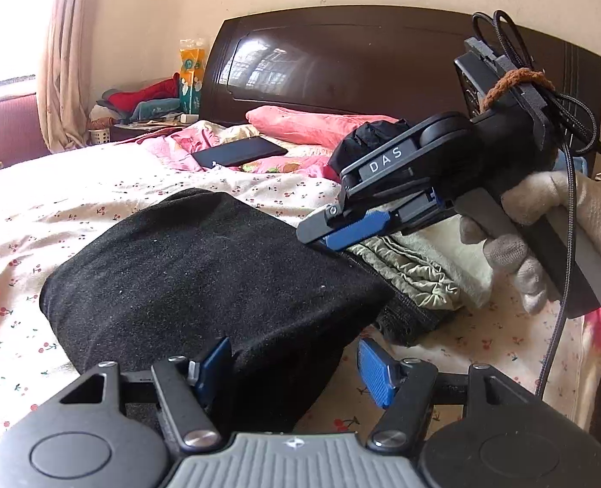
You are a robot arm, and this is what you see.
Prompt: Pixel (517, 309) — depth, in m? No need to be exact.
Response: 0.31 metres.

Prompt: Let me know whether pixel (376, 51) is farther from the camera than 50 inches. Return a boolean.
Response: False

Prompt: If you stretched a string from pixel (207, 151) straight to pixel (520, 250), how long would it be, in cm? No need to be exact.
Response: 79 centimetres.

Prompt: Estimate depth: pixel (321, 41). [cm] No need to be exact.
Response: 97 centimetres.

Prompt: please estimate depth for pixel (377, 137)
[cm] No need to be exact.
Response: 46 centimetres.

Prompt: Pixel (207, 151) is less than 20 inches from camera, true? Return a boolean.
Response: False

